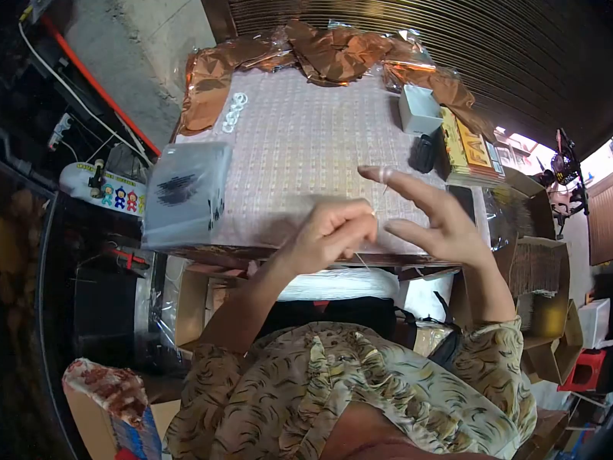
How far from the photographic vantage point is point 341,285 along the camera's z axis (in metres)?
0.600

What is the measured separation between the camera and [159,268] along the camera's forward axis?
1108 millimetres

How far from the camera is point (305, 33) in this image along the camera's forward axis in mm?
640

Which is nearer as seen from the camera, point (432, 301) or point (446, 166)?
point (446, 166)

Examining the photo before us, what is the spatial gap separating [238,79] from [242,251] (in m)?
0.571

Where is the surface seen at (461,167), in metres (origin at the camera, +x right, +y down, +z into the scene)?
(0.357, -0.143, 0.445)

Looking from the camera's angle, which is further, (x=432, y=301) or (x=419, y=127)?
(x=432, y=301)

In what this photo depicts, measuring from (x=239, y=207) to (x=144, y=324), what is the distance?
99.8cm

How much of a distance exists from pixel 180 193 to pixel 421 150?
23.78 inches

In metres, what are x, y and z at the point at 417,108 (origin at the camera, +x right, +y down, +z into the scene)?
(0.275, -0.300, 0.485)

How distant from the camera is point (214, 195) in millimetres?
508

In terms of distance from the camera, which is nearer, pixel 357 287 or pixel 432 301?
pixel 357 287

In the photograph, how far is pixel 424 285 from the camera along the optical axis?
37.72 inches

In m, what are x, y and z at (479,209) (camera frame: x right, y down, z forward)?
(0.428, -0.051, 0.468)

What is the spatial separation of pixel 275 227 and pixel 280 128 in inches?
10.68

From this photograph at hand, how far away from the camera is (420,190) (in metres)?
0.227

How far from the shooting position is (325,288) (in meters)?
0.600

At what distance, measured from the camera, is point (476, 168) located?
0.437 m

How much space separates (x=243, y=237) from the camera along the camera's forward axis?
48.9cm

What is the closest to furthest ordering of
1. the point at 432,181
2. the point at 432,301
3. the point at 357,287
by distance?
the point at 432,181 < the point at 357,287 < the point at 432,301

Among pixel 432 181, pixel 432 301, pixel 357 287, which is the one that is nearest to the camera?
pixel 432 181

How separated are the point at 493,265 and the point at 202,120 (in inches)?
30.14

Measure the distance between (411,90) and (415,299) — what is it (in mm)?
840
